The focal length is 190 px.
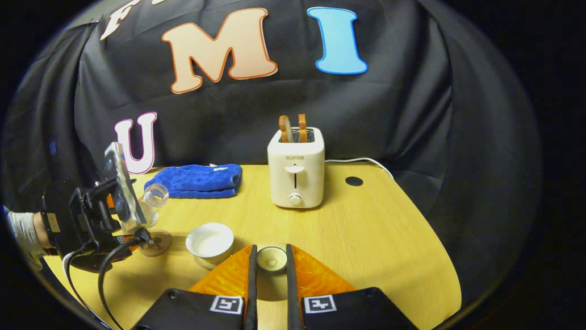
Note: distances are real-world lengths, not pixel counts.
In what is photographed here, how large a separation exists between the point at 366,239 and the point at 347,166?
362 millimetres

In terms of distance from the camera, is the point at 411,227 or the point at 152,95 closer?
the point at 411,227

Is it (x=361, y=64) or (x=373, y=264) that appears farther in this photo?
(x=361, y=64)

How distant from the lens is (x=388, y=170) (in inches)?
23.45

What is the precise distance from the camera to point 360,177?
1.839 feet

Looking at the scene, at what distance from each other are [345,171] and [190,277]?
21.97 inches

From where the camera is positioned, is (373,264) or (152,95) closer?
(373,264)

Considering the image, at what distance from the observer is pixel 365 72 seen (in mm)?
479

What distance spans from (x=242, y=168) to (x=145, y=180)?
425 millimetres

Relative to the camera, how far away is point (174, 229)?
340mm

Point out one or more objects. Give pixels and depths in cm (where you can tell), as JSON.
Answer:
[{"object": "cream toaster", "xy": [296, 174], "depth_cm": 38.1}, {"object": "bottle", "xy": [151, 198]}, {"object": "wooden table", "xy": [373, 246], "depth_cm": 29.4}, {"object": "small white teacup lid", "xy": [271, 256], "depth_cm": 12.6}, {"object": "folded blue cloth", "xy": [195, 180], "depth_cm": 52.7}, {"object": "cork coaster", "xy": [158, 242], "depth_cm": 27.8}]

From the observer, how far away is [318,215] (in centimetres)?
40.1

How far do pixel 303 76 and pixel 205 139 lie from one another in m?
0.453

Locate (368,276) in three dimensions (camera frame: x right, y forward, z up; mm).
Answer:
(131, 230, -203)

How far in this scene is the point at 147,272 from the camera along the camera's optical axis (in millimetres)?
203

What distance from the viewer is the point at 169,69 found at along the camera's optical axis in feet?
1.564

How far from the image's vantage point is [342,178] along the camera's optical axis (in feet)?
1.827

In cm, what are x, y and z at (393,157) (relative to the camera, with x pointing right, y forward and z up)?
(37.1, 59.7, 3.2)
